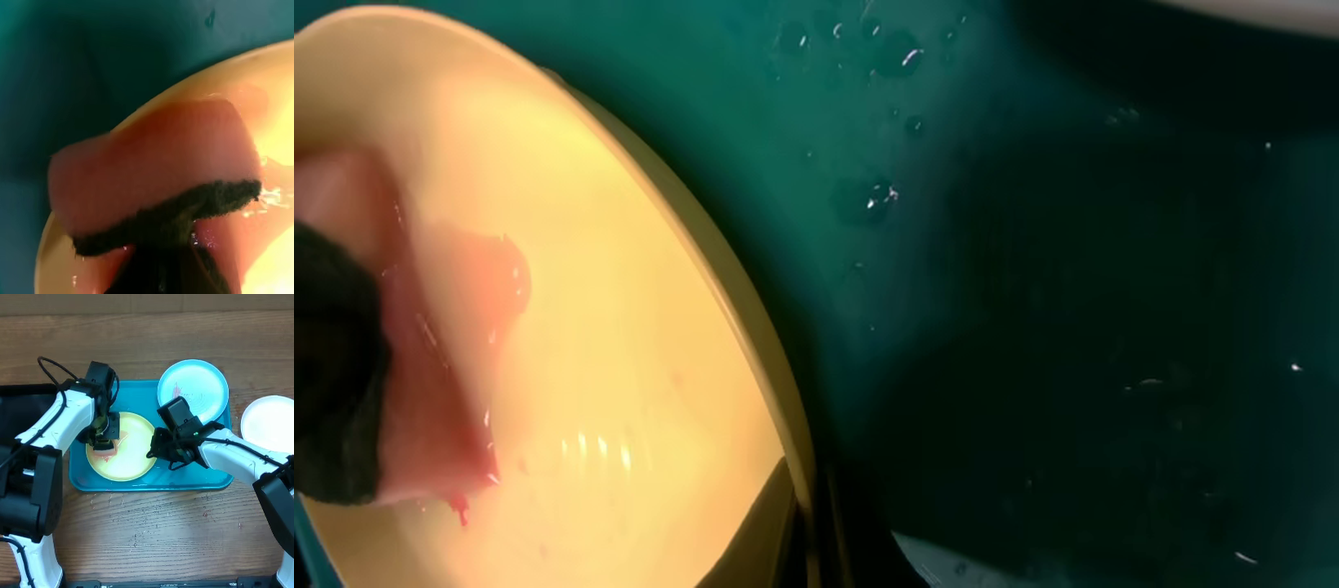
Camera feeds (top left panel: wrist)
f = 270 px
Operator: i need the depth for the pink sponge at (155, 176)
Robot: 3.0 inches from the camera.
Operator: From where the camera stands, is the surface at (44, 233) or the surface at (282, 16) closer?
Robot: the surface at (282, 16)
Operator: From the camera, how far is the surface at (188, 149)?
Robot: 3.0 inches, roughly.
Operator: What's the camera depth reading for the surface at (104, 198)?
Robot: I'd estimate 3.1 inches.
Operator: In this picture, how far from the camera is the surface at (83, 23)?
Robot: 3.1 inches.
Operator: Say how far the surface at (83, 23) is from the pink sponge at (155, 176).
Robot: It's about 1.9 inches.
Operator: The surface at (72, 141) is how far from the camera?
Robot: Its depth is about 3.5 inches.
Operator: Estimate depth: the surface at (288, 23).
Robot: Looks like 2.9 inches.
